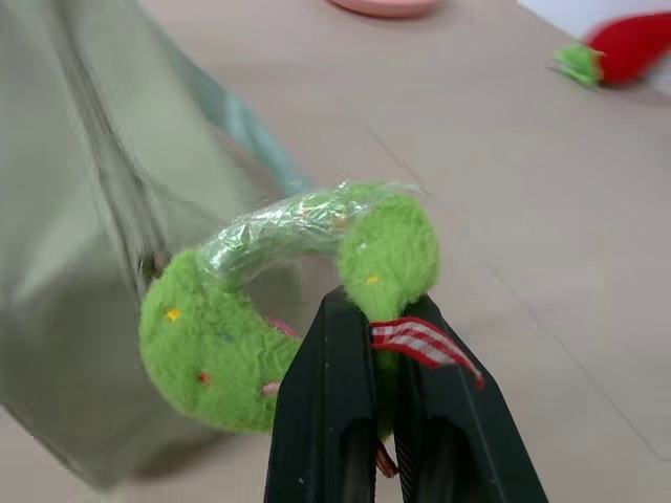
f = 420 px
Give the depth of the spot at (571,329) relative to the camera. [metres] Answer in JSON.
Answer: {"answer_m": 0.287}
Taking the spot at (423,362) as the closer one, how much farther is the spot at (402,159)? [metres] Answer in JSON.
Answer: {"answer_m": 0.314}
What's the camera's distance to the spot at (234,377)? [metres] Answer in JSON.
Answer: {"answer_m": 0.088}
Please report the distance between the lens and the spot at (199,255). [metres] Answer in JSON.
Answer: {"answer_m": 0.097}
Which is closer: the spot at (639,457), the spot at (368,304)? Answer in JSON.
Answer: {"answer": "spot at (368,304)"}
